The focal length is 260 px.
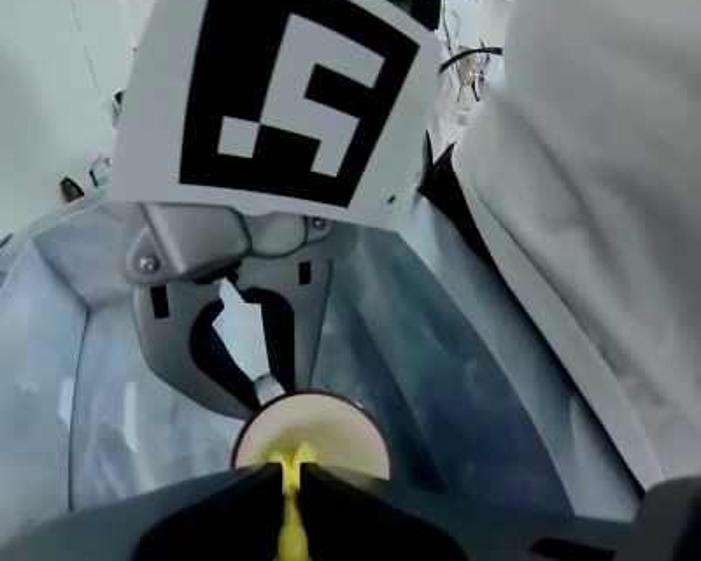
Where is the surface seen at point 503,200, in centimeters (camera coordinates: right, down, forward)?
(8.2, -4.4, 14.0)

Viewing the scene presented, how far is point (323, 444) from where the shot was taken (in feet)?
0.376

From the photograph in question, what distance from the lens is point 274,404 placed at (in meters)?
0.117

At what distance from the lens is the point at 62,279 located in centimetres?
21.0

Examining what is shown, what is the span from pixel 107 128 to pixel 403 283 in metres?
2.075

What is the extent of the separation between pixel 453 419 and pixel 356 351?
0.378 feet

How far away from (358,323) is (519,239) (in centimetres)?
17.4

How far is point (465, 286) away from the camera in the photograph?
0.499ft

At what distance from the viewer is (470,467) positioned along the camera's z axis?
0.143 metres

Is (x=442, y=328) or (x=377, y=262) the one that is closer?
(x=442, y=328)

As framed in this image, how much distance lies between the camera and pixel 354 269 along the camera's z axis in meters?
0.258

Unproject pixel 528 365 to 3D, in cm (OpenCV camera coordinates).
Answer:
(9.0, 3.8, 12.1)

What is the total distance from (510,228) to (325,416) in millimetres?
136

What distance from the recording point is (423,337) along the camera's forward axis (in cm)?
17.8

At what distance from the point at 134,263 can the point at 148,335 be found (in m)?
0.034

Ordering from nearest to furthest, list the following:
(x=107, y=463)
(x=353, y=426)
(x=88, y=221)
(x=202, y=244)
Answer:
(x=202, y=244) → (x=353, y=426) → (x=107, y=463) → (x=88, y=221)

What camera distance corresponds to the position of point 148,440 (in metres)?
0.165

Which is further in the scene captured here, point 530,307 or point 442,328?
point 442,328

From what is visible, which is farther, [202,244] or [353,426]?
[353,426]

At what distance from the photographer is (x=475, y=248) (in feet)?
0.577

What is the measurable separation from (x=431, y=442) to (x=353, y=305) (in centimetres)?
15.3

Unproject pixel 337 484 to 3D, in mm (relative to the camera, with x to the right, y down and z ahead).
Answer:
(-1, 53, 57)

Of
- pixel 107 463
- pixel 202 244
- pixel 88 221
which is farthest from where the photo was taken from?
pixel 88 221
